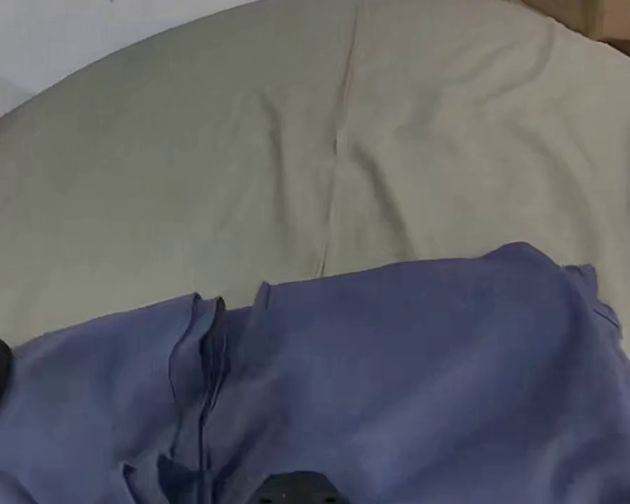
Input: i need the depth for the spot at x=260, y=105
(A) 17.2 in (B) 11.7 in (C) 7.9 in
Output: A
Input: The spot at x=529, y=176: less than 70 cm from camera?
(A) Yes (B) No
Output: A
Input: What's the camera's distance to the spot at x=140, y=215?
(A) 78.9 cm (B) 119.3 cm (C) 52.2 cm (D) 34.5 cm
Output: D
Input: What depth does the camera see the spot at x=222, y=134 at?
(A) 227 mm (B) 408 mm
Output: B
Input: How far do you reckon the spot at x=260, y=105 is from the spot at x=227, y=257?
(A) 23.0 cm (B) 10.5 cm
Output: A
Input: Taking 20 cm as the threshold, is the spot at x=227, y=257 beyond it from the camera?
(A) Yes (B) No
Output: A
